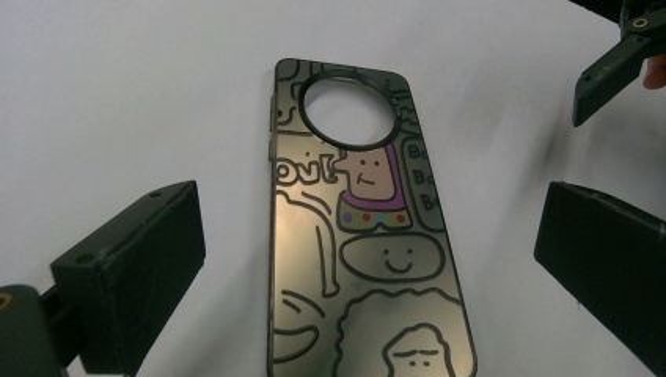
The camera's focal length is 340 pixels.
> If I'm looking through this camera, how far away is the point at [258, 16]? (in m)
~0.221 metres
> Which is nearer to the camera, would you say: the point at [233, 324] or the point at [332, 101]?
The point at [233, 324]
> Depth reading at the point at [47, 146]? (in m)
~0.147 metres
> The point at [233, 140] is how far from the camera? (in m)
~0.169 metres
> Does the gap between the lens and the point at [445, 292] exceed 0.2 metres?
No
